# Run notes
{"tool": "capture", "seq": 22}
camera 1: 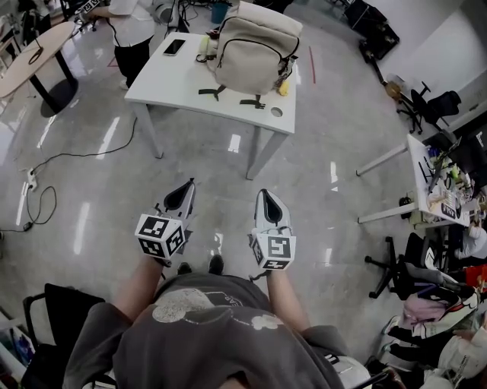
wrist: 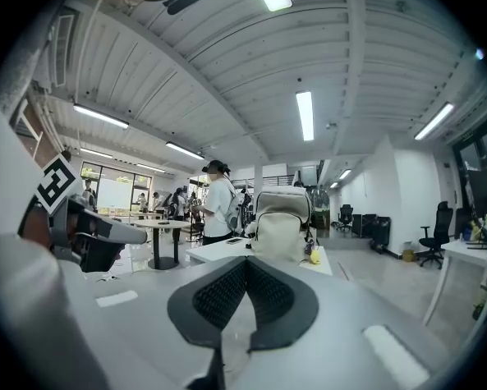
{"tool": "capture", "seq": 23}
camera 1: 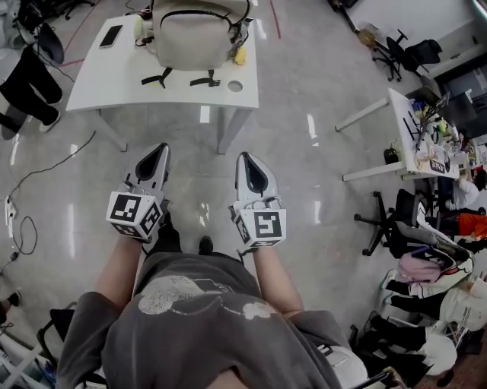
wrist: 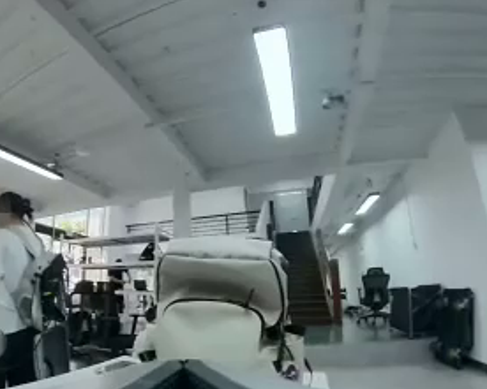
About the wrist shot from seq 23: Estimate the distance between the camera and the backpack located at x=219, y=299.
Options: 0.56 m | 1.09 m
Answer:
0.56 m
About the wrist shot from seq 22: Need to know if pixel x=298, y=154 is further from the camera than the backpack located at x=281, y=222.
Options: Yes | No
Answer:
Yes
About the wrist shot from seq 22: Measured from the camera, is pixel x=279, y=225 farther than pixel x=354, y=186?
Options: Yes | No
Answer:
No
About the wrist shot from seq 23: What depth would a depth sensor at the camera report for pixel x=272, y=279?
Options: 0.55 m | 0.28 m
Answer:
0.55 m
